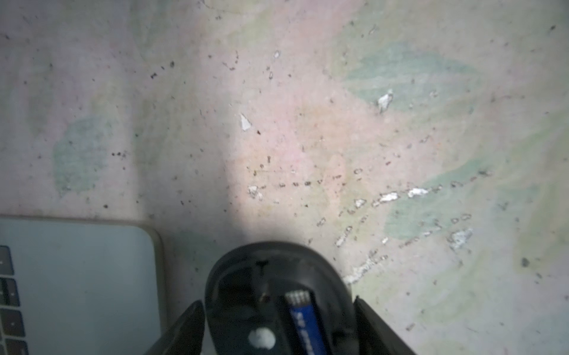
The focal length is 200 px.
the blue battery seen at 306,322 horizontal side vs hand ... right
